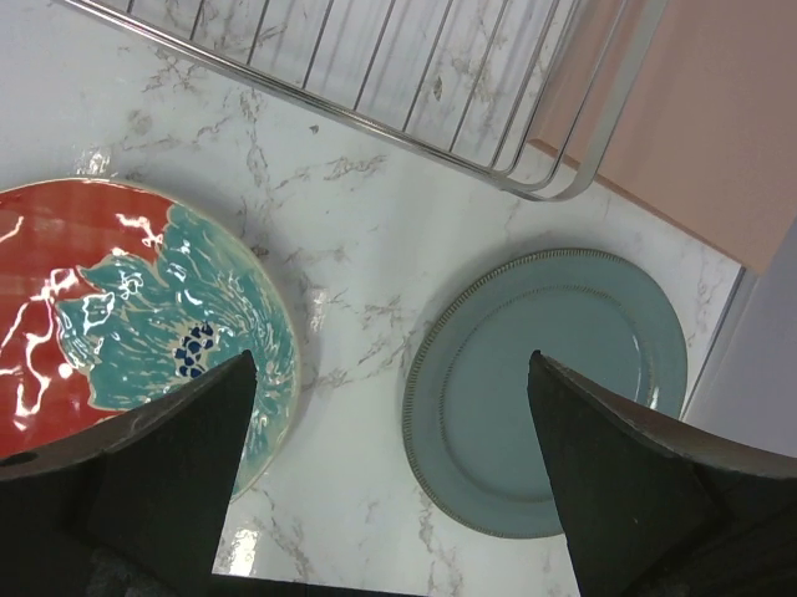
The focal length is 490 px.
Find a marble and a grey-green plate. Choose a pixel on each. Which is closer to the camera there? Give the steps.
Marble: pixel (369, 233), depth ≈ 31.0 cm
Grey-green plate: pixel (582, 305), depth ≈ 34.2 cm
Compare the depths: 31.0 < 34.2
Closer: marble
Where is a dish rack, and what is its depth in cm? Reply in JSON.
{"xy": [446, 80], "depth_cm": 29.9}
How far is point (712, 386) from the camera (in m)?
0.41
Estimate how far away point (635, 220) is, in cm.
34.9
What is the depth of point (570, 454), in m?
0.11
